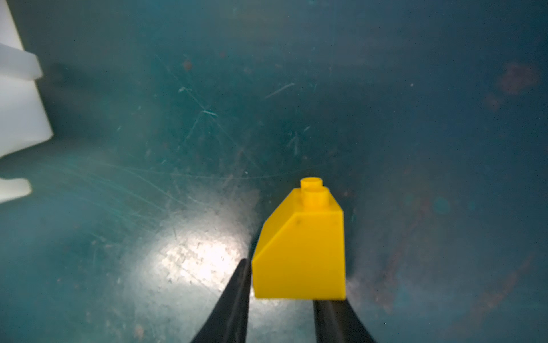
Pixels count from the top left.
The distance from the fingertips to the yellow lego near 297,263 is 3.5 centimetres.
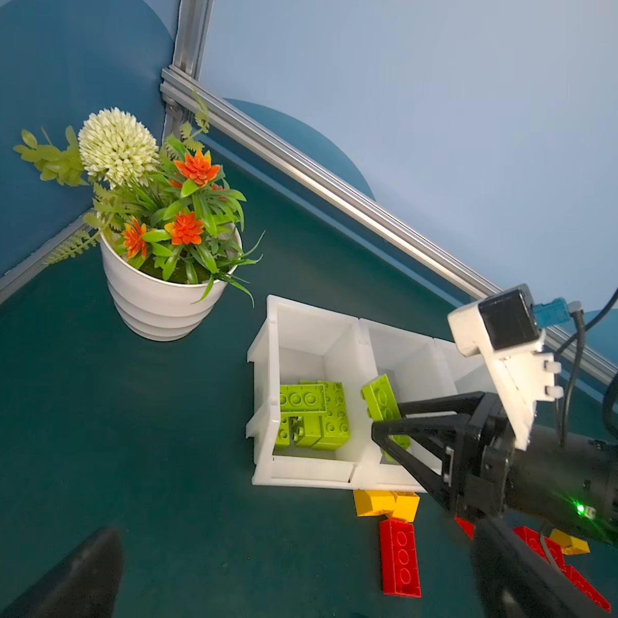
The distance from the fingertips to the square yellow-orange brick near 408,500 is 33.9 centimetres.
